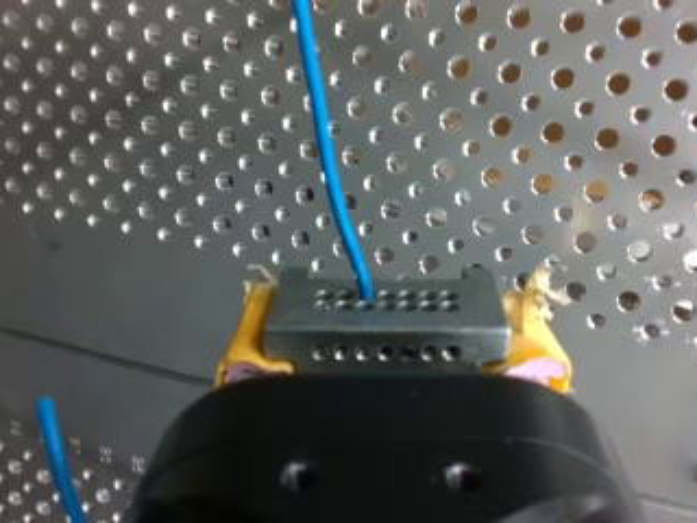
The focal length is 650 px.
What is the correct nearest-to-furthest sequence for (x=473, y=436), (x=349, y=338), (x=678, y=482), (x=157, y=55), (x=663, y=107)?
(x=473, y=436)
(x=349, y=338)
(x=663, y=107)
(x=678, y=482)
(x=157, y=55)

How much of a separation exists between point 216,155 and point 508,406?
241 mm

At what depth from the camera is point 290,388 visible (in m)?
0.086

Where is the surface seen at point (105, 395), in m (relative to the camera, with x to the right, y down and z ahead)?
(-0.126, 0.070, 0.347)

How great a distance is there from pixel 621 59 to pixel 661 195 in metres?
0.052

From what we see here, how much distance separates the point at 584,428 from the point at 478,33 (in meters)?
0.201

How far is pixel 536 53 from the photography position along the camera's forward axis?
0.246 m

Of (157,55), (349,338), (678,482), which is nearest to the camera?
(349,338)

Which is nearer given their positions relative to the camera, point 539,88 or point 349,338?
point 349,338

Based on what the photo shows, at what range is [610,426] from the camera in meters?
0.259

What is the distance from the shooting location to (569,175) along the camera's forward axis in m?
0.248

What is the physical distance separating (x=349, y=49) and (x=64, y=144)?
153 mm

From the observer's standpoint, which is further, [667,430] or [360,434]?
[667,430]

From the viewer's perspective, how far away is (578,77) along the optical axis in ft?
0.789

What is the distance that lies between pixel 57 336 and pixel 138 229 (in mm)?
80

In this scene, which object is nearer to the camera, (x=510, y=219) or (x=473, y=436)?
(x=473, y=436)

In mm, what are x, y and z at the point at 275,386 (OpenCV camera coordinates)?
(-10, 16, 86)

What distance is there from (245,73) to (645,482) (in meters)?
0.240

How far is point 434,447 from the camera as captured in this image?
2.98 inches

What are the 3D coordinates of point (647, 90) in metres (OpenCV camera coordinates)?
(0.109, -0.062, 0.233)

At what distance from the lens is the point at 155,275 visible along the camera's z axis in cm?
32.3

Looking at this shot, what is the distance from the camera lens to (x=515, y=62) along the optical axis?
24.8 centimetres

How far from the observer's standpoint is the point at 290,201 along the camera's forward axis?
291 mm
